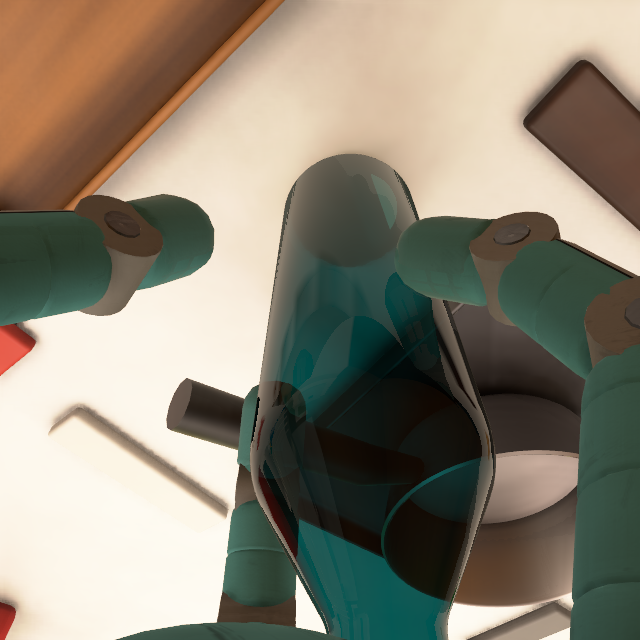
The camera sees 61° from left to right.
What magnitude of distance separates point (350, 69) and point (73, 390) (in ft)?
0.788

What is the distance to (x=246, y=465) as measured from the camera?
176 millimetres

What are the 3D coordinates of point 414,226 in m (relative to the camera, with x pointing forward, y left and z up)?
(0.146, -0.025, 0.025)

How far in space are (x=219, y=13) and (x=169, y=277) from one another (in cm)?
12.7

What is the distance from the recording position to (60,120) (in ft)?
0.762

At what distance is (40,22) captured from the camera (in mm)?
211

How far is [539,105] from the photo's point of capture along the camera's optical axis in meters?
0.223

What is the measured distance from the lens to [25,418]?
0.343 meters

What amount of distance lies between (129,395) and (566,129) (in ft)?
0.885

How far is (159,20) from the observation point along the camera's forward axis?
0.687ft

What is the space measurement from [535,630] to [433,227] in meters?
0.454

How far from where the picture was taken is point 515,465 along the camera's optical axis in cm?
34.3

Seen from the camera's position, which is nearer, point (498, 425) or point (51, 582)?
point (498, 425)

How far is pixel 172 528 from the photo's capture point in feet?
1.335

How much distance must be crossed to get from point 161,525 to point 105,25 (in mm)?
331

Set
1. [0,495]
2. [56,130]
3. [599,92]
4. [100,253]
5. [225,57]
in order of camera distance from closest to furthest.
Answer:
[100,253], [225,57], [599,92], [56,130], [0,495]

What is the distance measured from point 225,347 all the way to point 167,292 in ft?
0.147

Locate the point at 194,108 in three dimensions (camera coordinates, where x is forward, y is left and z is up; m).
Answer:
(0.232, 0.053, 0.090)

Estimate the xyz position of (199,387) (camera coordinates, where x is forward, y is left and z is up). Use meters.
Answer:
(0.218, 0.048, -0.027)

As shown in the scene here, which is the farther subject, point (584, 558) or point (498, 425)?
point (498, 425)

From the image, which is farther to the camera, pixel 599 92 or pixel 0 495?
pixel 0 495

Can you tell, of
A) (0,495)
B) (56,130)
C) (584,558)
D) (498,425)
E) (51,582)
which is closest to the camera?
(584,558)

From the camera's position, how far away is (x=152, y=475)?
1.170ft
